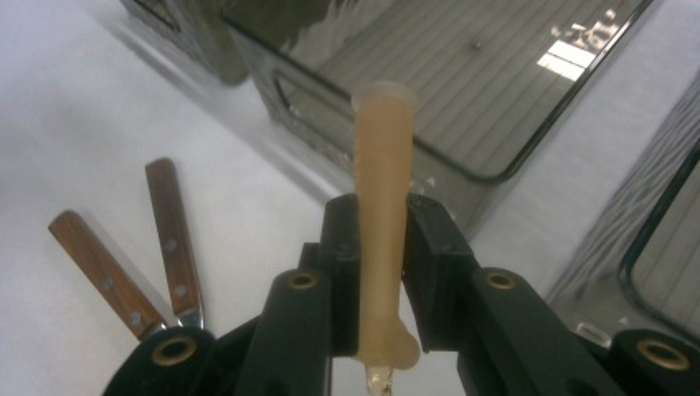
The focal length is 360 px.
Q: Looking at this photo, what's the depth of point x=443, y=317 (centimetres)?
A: 7.4
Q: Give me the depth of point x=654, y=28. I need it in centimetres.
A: 23.7
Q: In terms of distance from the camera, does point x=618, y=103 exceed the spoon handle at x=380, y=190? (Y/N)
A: Y.
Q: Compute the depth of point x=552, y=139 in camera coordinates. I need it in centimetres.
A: 20.8
